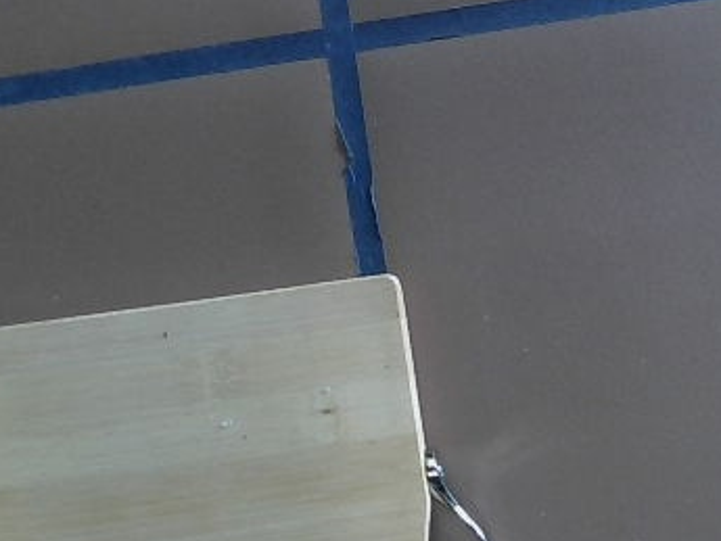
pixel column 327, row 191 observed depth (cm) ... 35.0
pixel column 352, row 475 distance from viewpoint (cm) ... 33.4
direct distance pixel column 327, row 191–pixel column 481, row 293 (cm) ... 6.6
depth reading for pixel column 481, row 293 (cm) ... 34.2
